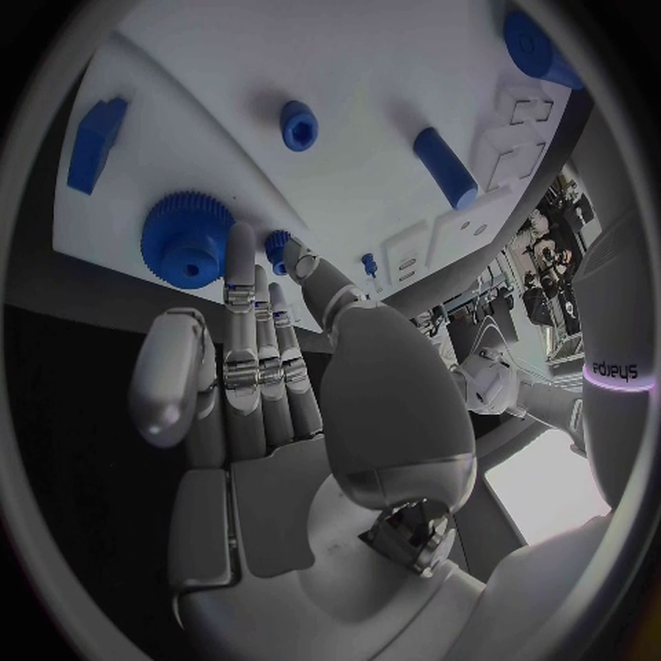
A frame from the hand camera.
(1) How far back from the lens is the blue gear at (183,238), in centimetres? Round it. Leave out the unit.
Solution: 8
(2) What's the depth of the point at (375,243) in this frame, in centimetres? Round it. Leave out the unit.
Solution: 17
(3) What's the distance to the point at (185,270) from the camera position, in centimetres? Round it. Leave out the unit.
Solution: 9
(4) Which one is deeper in the image, the point at (324,196) or the point at (369,124)?
Solution: point at (324,196)
(5) distance from camera to the point at (430,331), in centimetres? Round it. Leave out the unit.
Solution: 149
(6) How far does the point at (230,189) lie from the point of view of this shot, in centimetres? Round it. Leave out the unit.
Solution: 8
(7) I want to know how far the point at (175,216) is from the camera. Give it in centimetres. Round it. Leave out the unit.
Solution: 7
